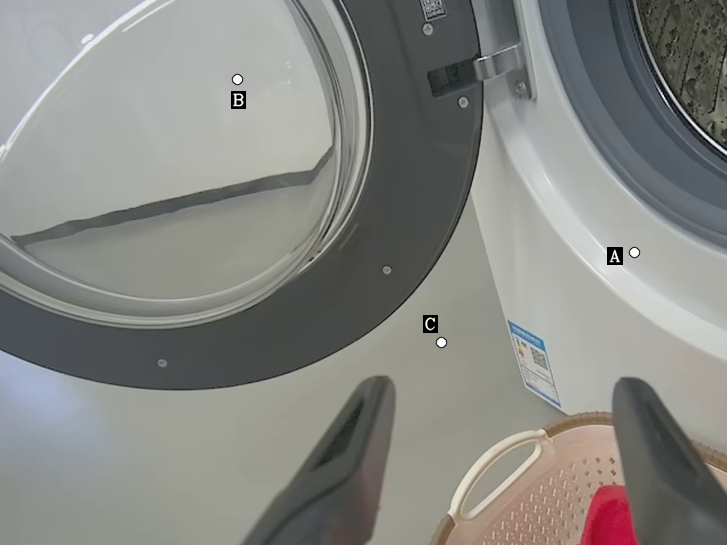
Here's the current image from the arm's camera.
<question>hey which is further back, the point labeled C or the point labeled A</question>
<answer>The point labeled C</answer>
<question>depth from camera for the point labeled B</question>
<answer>Around 38.0 centimeters</answer>
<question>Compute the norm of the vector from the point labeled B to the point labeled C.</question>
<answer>Around 54.4 centimeters</answer>
